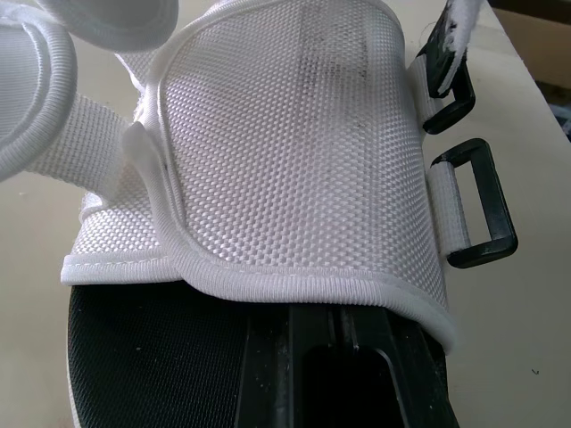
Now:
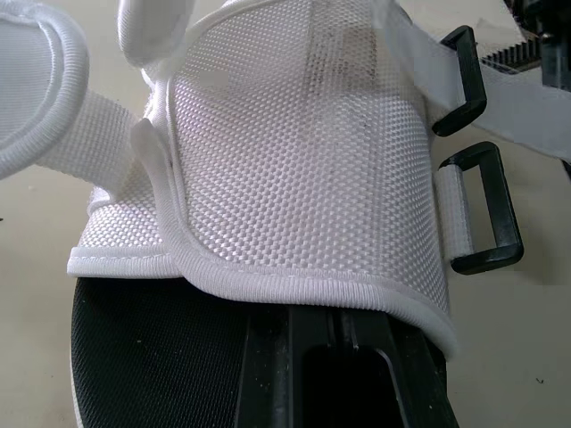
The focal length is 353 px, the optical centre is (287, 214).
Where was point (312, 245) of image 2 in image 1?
[313, 244]
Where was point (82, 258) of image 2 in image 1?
[76, 265]
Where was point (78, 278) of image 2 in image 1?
[73, 286]
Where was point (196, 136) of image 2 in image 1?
[190, 139]
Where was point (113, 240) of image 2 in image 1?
[107, 245]
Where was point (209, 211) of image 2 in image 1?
[206, 212]
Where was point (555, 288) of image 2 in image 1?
[551, 282]
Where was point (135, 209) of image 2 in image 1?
[129, 214]
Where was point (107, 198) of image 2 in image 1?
[100, 203]
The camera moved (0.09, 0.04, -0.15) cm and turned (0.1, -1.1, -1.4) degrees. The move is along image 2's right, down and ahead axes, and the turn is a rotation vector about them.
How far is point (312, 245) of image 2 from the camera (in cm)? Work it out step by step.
Same point in image 1: (313, 244)
Lens distortion: small
Corrected for the turn = (313, 244) rotated by (-0.1, 1.1, 1.4) degrees = (319, 245)
Shift in x = 319 - 312 = 7 px, too small to triangulate
Estimated depth ≈ 6.7 cm
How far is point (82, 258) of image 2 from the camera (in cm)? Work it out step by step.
Same point in image 1: (76, 265)
Lens distortion: small
Corrected for the turn = (76, 265) rotated by (-0.1, 1.1, 1.4) degrees = (84, 260)
Shift in x = 84 - 82 = 2 px, too small to triangulate
Estimated depth ≈ 9.2 cm
